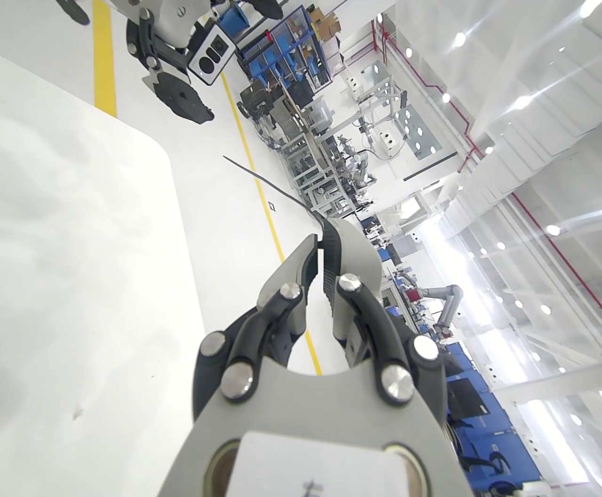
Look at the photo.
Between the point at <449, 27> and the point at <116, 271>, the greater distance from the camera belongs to the point at <449, 27>.
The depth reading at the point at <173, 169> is 1.48 m.
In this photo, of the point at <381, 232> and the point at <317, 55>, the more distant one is the point at <381, 232>.
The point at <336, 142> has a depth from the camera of 5.11 m.
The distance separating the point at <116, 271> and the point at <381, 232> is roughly 7.61 m.
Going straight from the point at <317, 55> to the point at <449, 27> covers 2.94 m.
